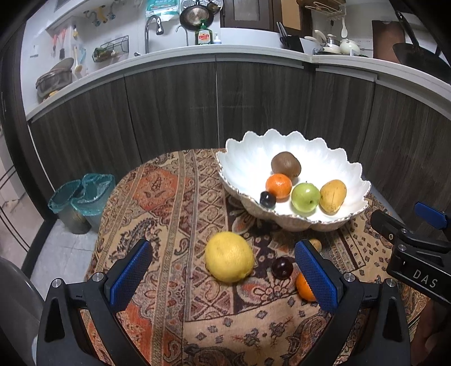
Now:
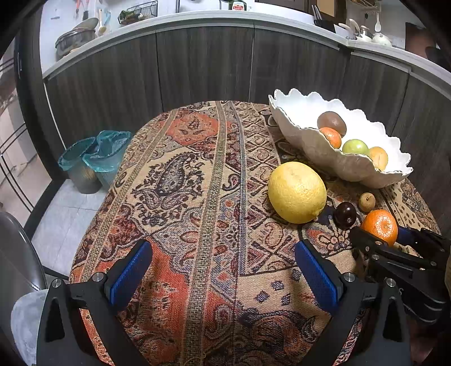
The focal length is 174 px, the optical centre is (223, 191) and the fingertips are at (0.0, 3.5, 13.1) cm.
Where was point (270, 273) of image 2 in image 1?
[206, 320]
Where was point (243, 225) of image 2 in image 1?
[188, 284]
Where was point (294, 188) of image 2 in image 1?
[218, 261]
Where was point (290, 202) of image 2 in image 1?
[218, 270]
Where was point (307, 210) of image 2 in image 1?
[232, 275]
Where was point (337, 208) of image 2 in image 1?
[274, 262]
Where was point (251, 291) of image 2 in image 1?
[192, 332]
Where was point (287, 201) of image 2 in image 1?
[216, 269]
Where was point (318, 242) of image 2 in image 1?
[252, 294]
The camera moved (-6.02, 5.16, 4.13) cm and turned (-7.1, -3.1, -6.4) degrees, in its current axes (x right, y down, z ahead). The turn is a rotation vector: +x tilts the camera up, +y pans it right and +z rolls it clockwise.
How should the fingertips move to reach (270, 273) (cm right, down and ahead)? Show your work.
Same point in image 1: (206, 320)
Lens distortion: too large to triangulate
Depth by eye ≈ 12.3 cm
Right of the camera ≈ 3.7 cm
Down from the camera ≈ 6.5 cm
Offset = (right, down, depth) − fingertips = (3.7, 6.5, 12.3) − (0.0, 3.5, 13.1) = (3.7, 3.0, -0.8) cm
Between the fingers? no
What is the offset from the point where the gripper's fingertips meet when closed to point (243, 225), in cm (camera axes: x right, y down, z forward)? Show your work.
Same point in image 1: (188, 284)
Lens distortion: too large to triangulate
Depth by eye ≈ 15.5 cm
Right of the camera ≈ 1.8 cm
Down from the camera ≈ 3.2 cm
Offset = (right, down, depth) − fingertips = (1.8, 3.2, 15.5) − (0.0, 3.5, 13.1) = (1.8, -0.3, 2.4) cm
Between the fingers? no
